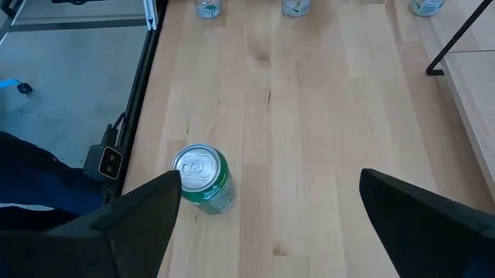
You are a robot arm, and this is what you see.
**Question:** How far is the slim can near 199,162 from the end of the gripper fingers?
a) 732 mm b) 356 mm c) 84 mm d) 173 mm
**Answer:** d)

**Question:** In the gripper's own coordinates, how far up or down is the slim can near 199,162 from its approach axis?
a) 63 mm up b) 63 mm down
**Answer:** b)

